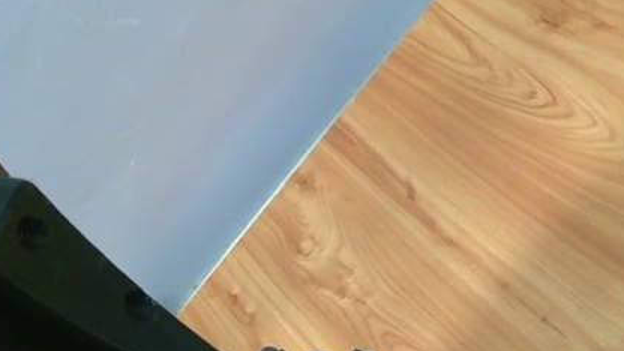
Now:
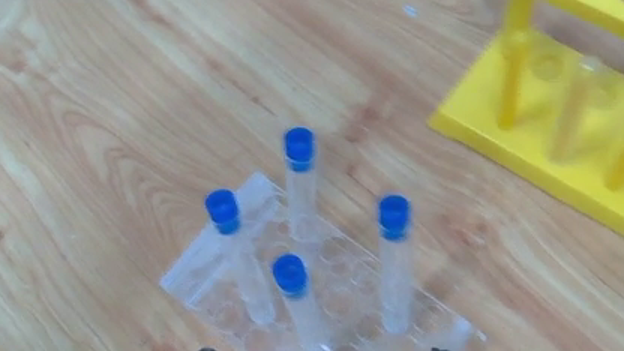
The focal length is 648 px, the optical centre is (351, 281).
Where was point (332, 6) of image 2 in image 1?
[608, 218]
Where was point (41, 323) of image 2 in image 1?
out of view
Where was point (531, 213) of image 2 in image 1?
out of view
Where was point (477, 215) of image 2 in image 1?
out of view
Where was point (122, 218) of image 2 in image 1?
out of view
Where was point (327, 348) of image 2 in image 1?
out of view
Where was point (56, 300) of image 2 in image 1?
out of view
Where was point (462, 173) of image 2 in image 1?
out of view
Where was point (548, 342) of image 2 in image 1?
out of view
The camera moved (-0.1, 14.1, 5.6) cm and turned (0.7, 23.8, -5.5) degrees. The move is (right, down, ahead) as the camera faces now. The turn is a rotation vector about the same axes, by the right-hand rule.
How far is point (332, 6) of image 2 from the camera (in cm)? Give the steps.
Match in image 1: (608, 218)
Lens distortion: small
Corrected for the turn = (608, 218) rotated by (-0.7, -23.8, 5.5) degrees = (331, 241)
Shift in y = 241 − 6 = 235 px
Pixels from centre = 241 − 281 = -40 px
Depth = (focal length × move down − pixels from centre × move ahead) ÷ shift = (648 × 14.1 − (-40) × 5.6) ÷ 235 = (9136.8 − (-224)) ÷ 235 = 9360.8 ÷ 235 = 39.8 cm
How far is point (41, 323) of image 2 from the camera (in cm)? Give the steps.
Match in image 1: out of view, so can't triangulate
Depth by eye ≈ 35.1 cm
